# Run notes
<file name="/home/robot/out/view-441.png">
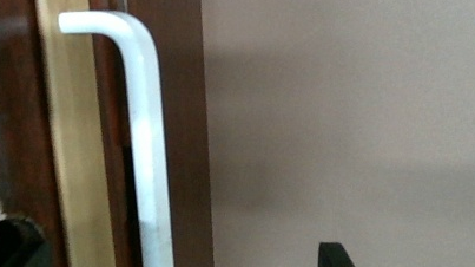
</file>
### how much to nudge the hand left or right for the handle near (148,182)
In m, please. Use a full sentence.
For the fingers to line up with the handle near (148,182), the hand should shift 0.013 m left.

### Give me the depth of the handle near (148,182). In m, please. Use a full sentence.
From the lens, the handle near (148,182) is about 0.162 m away.

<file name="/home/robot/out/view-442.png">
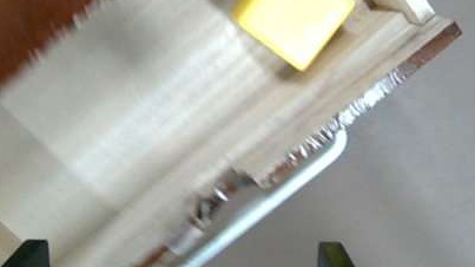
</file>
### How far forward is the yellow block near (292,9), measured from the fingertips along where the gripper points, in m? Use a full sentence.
Counting only the direction the gripper points, the yellow block near (292,9) is ahead of the jaw tips by 0.098 m.

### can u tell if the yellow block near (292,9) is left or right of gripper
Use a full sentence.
In the photo, the yellow block near (292,9) is found to the right of the gripper.

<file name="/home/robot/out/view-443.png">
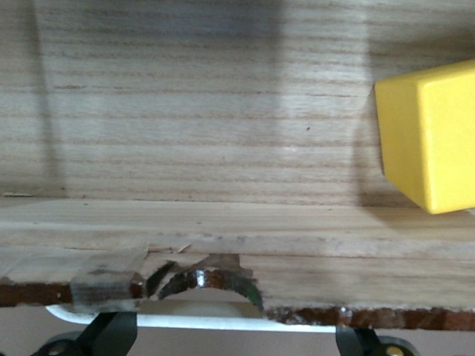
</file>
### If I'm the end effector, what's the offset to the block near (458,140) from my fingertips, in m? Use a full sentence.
I can touch the block near (458,140) with my fingertips by moving 0.080 m right, 0.082 m up and 0.043 m back.

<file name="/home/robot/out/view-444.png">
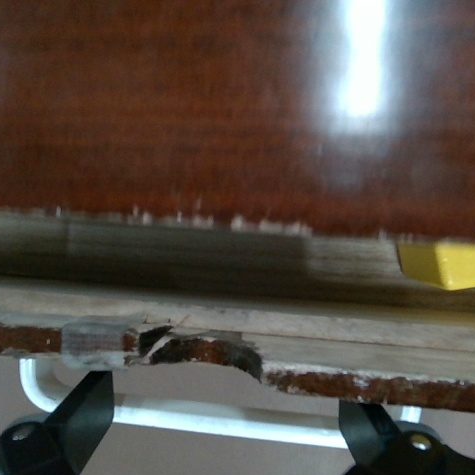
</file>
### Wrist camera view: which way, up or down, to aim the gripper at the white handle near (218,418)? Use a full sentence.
To line up on the white handle near (218,418), the camera view shows the gripper should go down.

